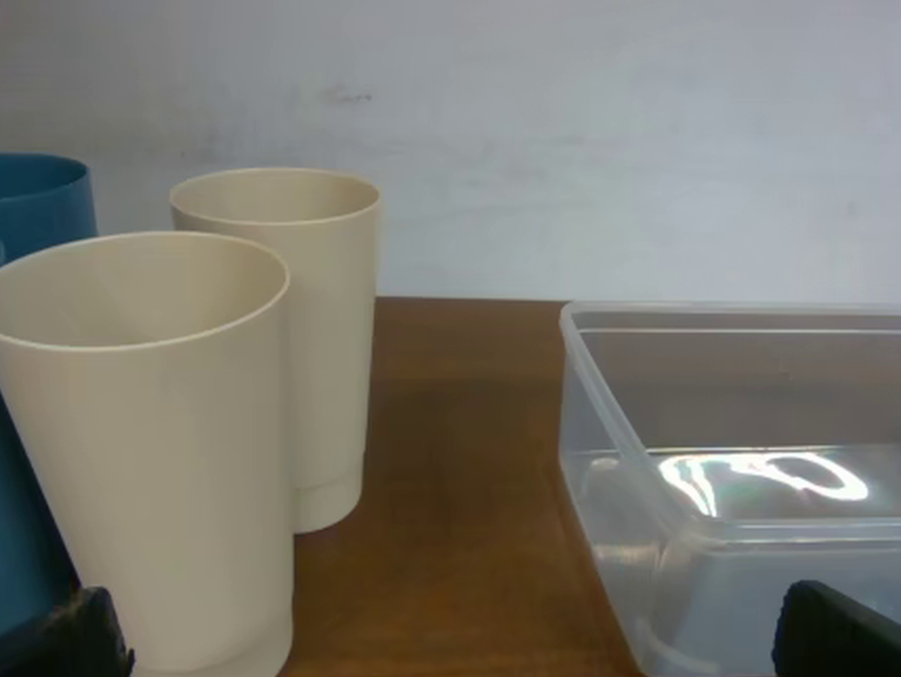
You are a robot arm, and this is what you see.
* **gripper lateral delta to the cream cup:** left by 8 cm
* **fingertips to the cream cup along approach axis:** 9 cm
